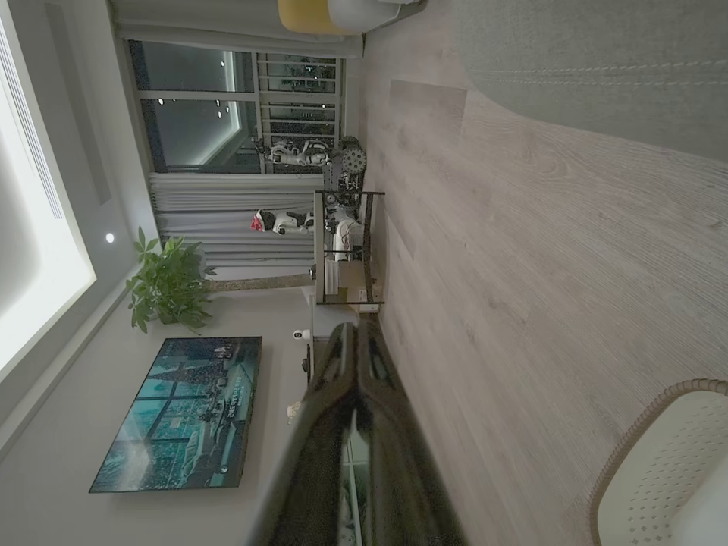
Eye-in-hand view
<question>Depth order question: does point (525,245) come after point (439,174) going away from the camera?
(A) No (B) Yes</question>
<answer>A</answer>
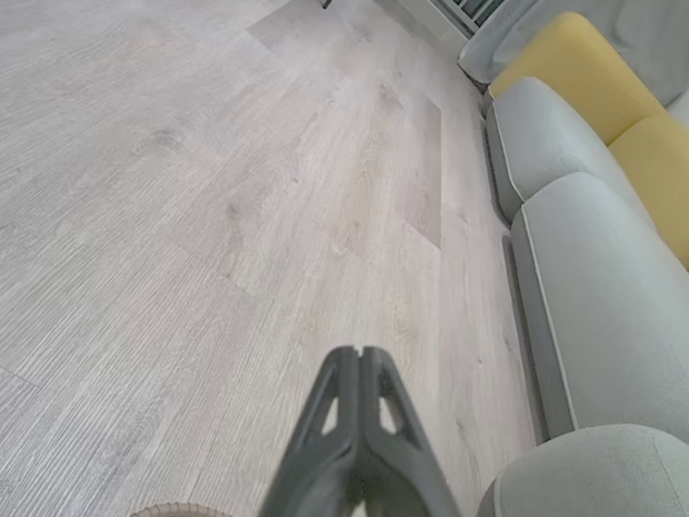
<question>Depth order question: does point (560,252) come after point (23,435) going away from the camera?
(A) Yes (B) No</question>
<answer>A</answer>
